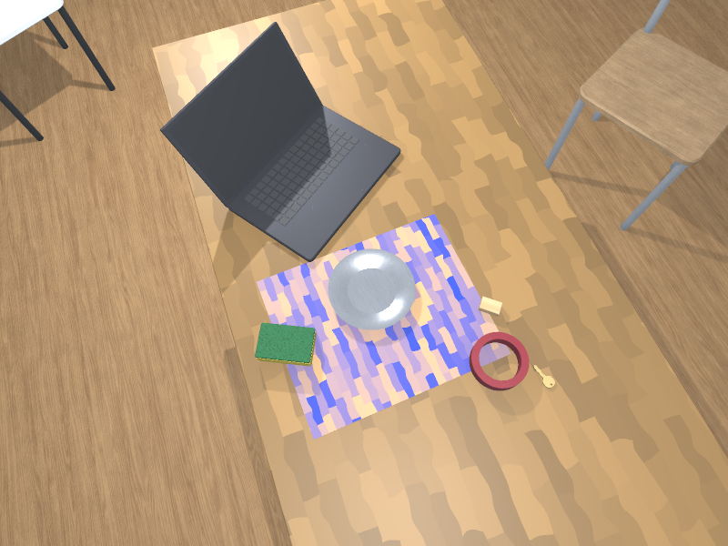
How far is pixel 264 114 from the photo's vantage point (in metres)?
1.067

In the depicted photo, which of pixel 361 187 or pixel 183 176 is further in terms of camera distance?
pixel 183 176

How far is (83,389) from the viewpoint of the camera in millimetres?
1786

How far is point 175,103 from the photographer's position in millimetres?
1193

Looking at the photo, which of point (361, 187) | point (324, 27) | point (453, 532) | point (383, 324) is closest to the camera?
point (453, 532)

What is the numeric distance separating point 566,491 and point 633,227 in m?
1.466

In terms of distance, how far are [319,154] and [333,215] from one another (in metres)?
0.156

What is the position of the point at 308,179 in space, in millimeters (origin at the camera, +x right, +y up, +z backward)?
(-117, 199, -1088)

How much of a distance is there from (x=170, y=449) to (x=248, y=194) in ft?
3.477

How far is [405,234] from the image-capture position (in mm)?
1047

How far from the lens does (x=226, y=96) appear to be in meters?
0.996

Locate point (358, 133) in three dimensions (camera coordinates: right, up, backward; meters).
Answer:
(-0.011, 0.311, -1.136)

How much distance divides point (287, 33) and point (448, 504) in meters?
1.125

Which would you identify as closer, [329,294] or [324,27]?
[329,294]

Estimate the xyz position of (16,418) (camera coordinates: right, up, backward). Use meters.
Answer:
(-1.191, -0.498, -1.750)

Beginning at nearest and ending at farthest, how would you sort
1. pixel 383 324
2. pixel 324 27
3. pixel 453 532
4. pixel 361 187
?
1. pixel 453 532
2. pixel 383 324
3. pixel 361 187
4. pixel 324 27

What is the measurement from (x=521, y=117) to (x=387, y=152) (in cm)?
134.9

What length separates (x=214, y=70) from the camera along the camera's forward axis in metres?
1.232

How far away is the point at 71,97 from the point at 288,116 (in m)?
1.729

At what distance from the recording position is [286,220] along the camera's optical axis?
1.049m

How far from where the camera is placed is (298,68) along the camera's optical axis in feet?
3.603

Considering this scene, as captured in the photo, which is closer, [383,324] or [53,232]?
[383,324]

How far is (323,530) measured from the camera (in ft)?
2.734
